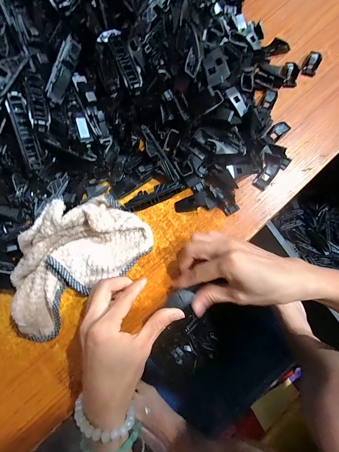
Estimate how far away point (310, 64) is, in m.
0.343
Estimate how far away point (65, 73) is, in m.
0.245
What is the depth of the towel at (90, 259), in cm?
26.7
